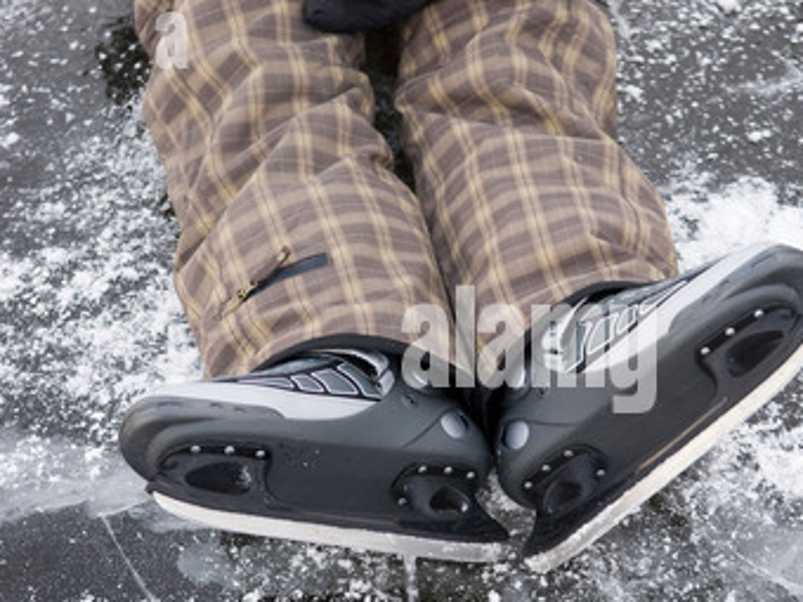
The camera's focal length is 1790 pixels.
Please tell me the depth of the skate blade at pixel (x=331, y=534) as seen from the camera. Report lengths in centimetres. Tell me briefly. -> Maybe 139 cm.
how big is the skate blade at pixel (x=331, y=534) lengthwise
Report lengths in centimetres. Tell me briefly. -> around 27 cm
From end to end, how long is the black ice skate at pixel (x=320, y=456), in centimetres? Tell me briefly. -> Probably 27 cm.
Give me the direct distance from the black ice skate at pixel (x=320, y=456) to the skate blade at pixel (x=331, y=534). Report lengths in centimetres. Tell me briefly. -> It's about 10 cm.
